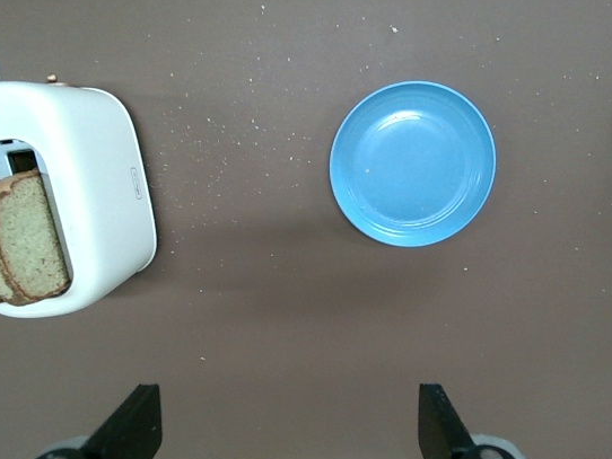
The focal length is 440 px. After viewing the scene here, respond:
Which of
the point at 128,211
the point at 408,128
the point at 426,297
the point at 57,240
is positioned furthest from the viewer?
the point at 426,297

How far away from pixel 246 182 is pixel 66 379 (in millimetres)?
393

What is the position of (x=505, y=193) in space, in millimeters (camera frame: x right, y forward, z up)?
(253, 546, 46)

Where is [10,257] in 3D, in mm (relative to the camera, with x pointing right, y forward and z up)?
(-236, 355, -23)

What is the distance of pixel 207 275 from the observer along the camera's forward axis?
587 millimetres

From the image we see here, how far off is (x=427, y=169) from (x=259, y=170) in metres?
0.21

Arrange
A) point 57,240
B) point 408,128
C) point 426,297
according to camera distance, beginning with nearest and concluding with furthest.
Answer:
point 57,240 < point 408,128 < point 426,297

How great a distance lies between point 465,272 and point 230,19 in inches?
16.93

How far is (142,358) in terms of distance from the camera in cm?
62.0

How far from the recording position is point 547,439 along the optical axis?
62.6cm

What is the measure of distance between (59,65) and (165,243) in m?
0.25

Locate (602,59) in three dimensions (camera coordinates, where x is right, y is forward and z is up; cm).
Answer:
(35.2, 50.4, 20.3)

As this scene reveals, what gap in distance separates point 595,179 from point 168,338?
0.60 meters

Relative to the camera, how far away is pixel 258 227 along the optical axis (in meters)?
0.57

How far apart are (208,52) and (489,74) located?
0.34 meters

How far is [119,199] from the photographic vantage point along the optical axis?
47.2cm

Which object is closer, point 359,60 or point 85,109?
point 85,109

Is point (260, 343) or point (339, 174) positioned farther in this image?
point (260, 343)

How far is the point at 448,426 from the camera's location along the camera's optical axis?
0.387 ft

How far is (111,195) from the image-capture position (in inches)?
17.97

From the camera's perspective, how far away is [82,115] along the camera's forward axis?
0.43 m

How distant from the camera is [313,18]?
1.665 ft

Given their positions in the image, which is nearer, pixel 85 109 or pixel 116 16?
pixel 85 109
